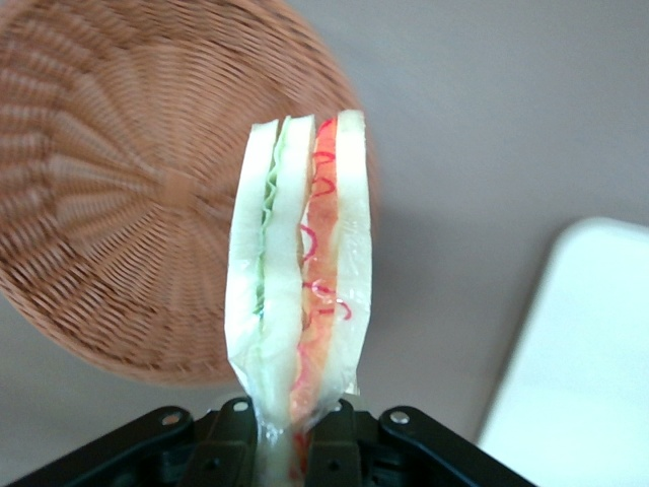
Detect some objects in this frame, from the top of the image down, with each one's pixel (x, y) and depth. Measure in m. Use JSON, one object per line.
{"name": "brown wicker basket", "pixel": [125, 125], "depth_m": 0.304}
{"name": "white tray", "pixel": [570, 408], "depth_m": 0.357}

